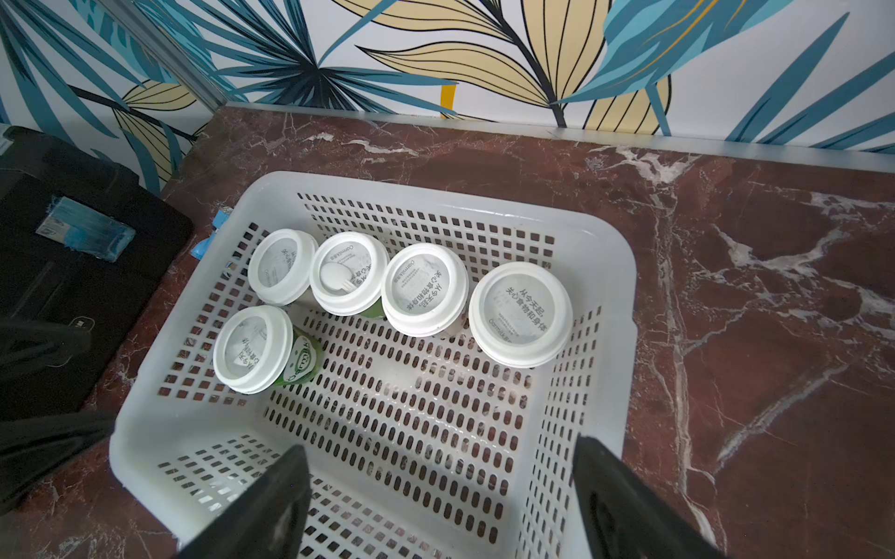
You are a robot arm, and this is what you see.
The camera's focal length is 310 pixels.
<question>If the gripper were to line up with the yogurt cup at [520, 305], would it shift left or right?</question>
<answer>Right.</answer>
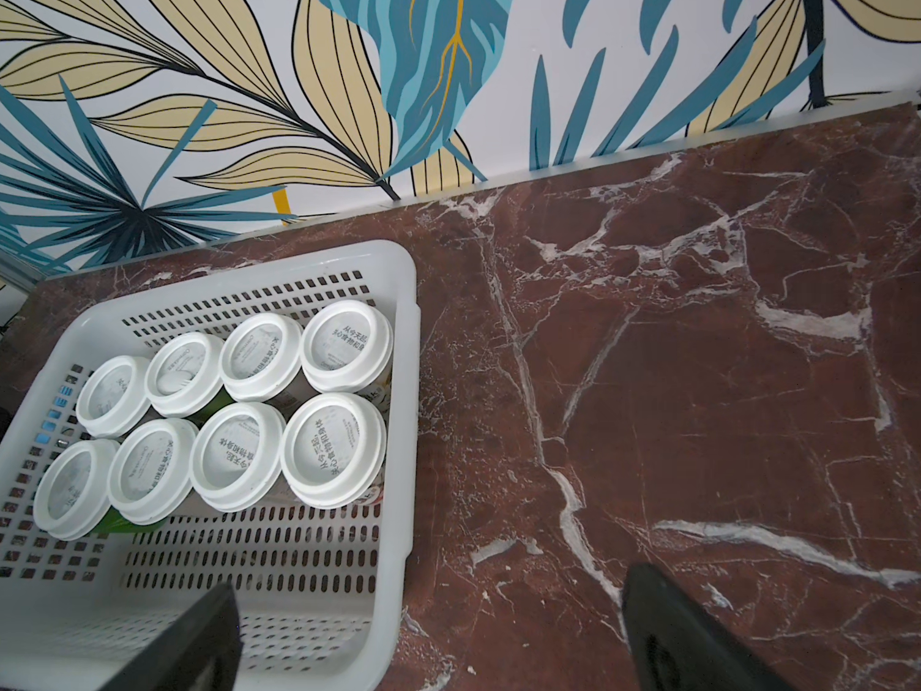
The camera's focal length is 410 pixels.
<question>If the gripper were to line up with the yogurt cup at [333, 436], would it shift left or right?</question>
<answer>Left.</answer>
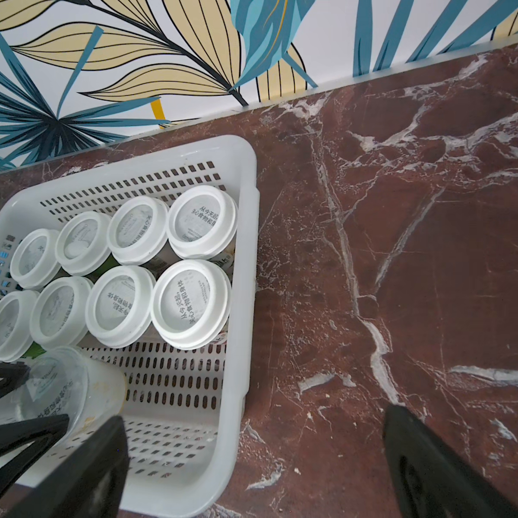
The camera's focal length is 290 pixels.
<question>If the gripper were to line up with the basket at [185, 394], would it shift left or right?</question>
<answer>Left.</answer>
